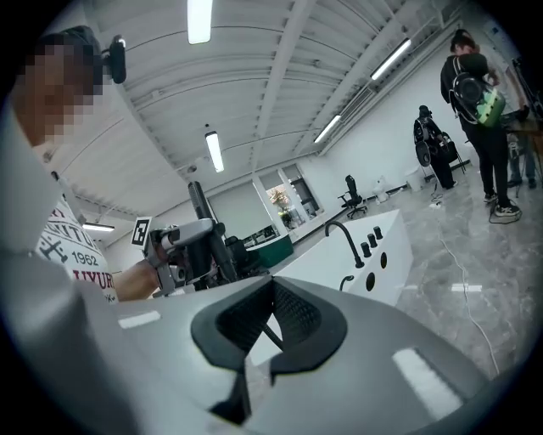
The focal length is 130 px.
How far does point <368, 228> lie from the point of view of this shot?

105.5 centimeters

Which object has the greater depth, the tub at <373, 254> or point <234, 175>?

point <234, 175>

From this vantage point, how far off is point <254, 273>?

287.1 centimeters

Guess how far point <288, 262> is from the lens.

288.1 centimeters

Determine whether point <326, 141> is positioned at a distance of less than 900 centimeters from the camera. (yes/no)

yes

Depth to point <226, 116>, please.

175.5 centimeters

